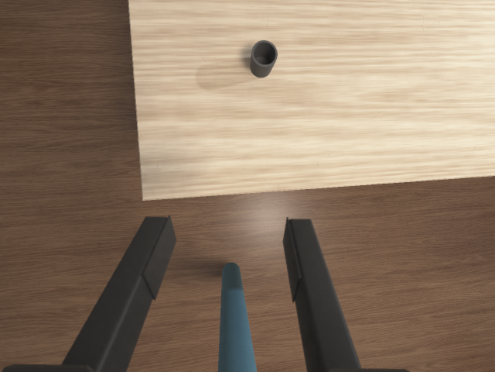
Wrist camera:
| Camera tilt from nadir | 6 degrees |
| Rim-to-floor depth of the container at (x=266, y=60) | 3.2 centimetres |
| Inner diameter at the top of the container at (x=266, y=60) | 3.2 centimetres |
